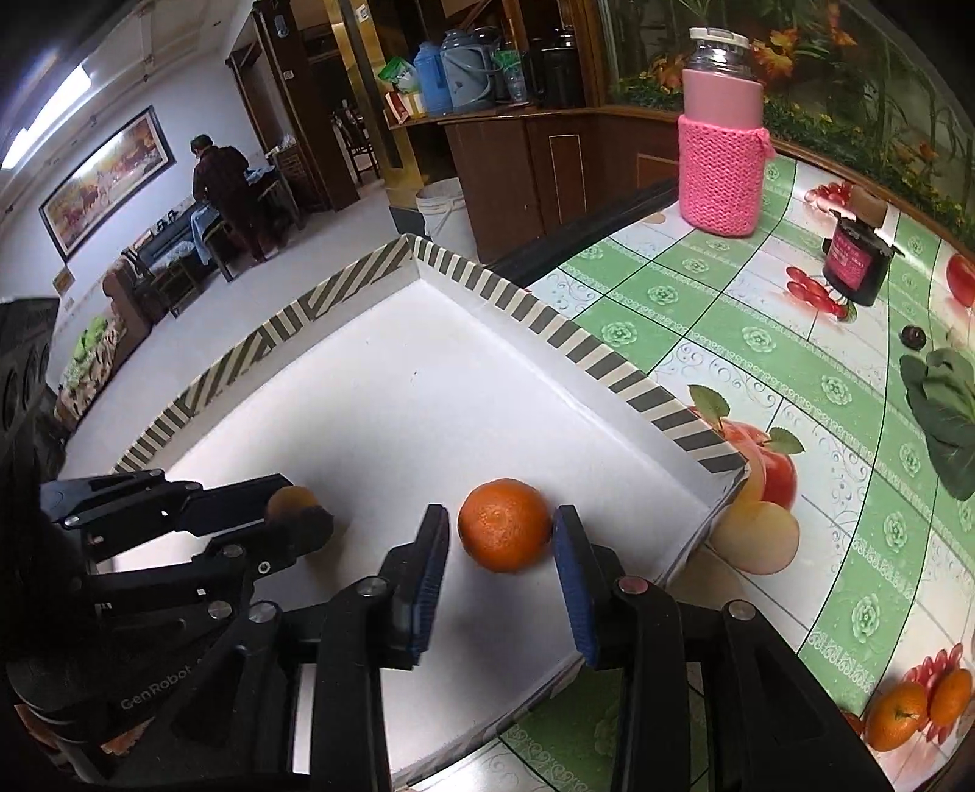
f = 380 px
- The tangerine near <506, 518> — how wide is it in reality? [centimeters]
- Around 3.2 centimetres
- Which of the pink knit-covered bottle and the tangerine near <506, 518> is at the front, depth-wise?
- The tangerine
- Distance of the pink knit-covered bottle near <726, 147> relative to the tangerine near <506, 518>? [centimeters]
- Around 30.0 centimetres
